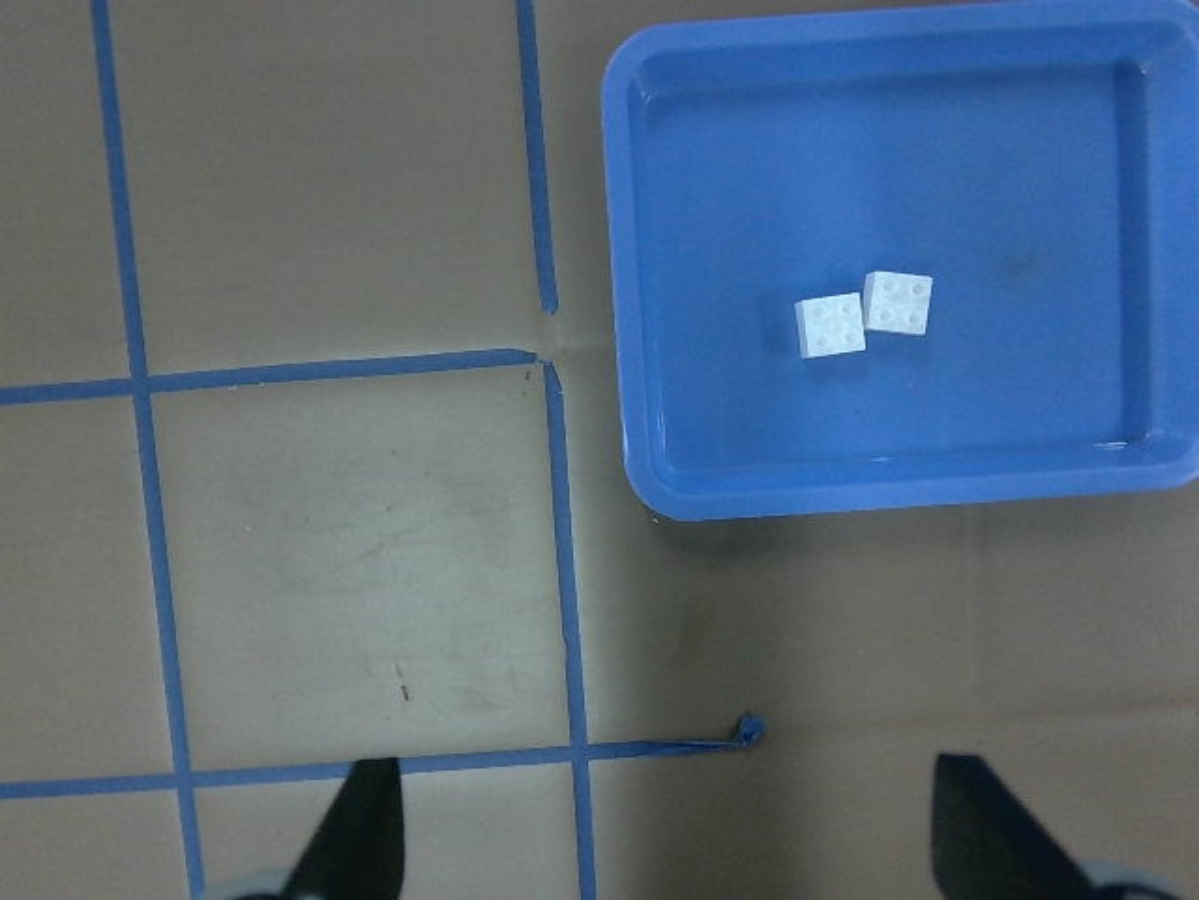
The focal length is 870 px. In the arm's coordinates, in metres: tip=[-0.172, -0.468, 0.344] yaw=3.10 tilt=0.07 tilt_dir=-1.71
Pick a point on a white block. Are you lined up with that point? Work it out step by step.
White block: at (830, 319)
Spot straight below the gripper: (627, 524)
Error right in the picture ≈ 0.115 m
Error up in the picture ≈ 0.115 m
Picture right, in the arm's axes = (cos(yaw), sin(yaw)) = (cos(3.10), sin(3.10)) = (-0.999, 0.042)
Picture up, in the arm's axes = (-sin(yaw), cos(yaw)) = (-0.042, -0.999)
Move = error right · picture right + error up · picture up = 0.115 · (-0.999, 0.042) + 0.115 · (-0.042, -0.999) = (-0.120, -0.110) m
Target = tip + move = (-0.172, -0.468) + (-0.120, -0.110) = (-0.292, -0.578) m
Distance to move = √((-0.120)² + (-0.110)²) = 0.163 m
Lined up (within 0.02 m)? 0.163 ≥ 0.02, so no
